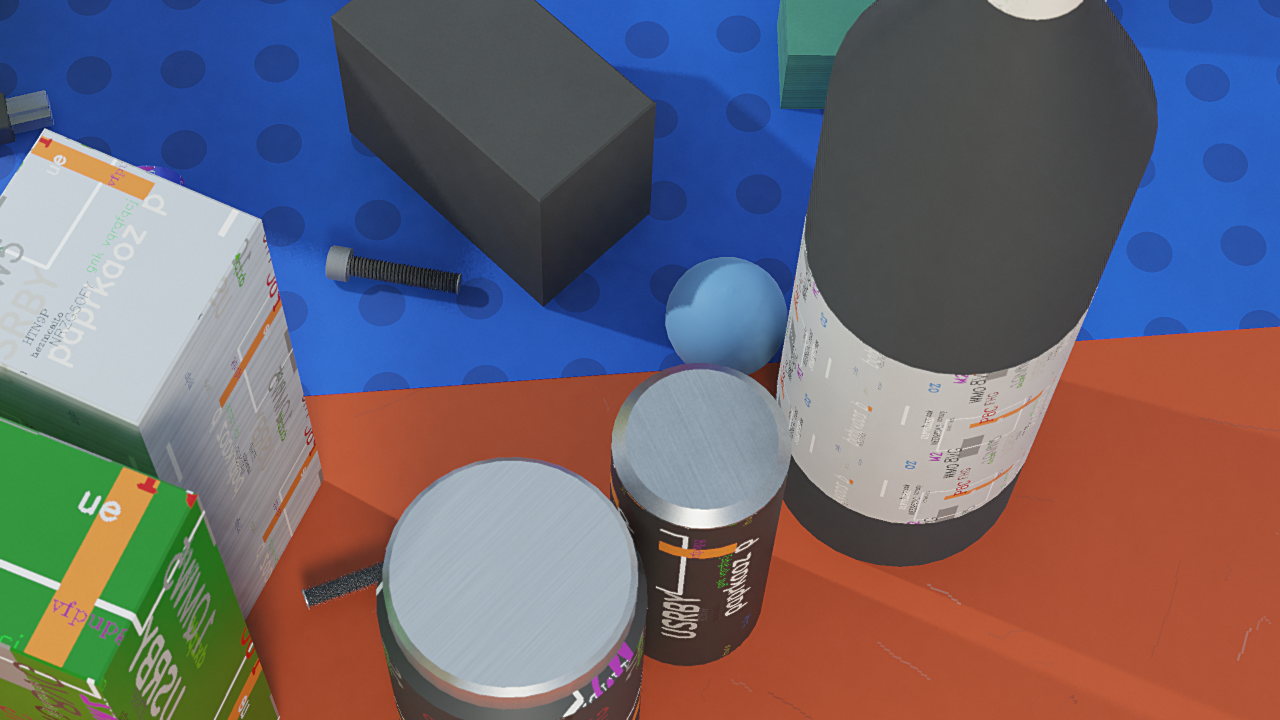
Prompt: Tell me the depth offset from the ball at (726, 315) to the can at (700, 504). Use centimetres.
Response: -13.0 cm

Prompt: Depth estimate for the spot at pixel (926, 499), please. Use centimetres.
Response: 79.2 cm

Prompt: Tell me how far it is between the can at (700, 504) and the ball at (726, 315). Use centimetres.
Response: 14.3 cm

